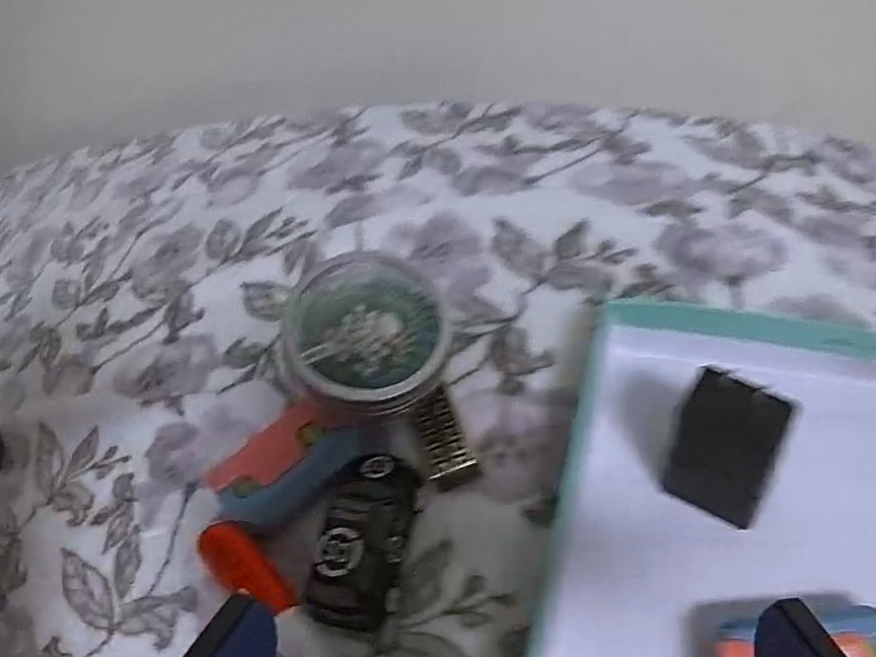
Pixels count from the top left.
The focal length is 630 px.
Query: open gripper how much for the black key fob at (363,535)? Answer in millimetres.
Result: 33 millimetres
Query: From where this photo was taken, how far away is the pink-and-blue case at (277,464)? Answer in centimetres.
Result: 25.0 centimetres
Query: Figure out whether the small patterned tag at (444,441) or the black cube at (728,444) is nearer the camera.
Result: the black cube
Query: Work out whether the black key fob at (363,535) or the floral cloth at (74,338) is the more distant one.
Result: the floral cloth
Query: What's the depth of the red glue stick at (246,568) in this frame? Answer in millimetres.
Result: 222 millimetres
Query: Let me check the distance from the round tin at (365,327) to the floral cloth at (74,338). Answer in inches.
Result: 10.4 inches
